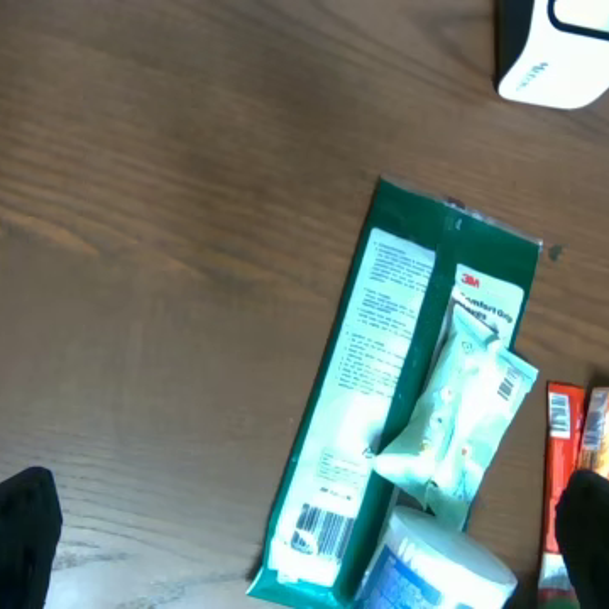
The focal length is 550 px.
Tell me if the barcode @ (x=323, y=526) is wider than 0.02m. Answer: yes
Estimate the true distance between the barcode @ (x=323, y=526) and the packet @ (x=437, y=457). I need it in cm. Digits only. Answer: 8.7
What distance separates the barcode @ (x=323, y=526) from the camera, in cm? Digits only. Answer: 36.0
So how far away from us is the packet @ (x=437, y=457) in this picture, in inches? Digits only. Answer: 13.9
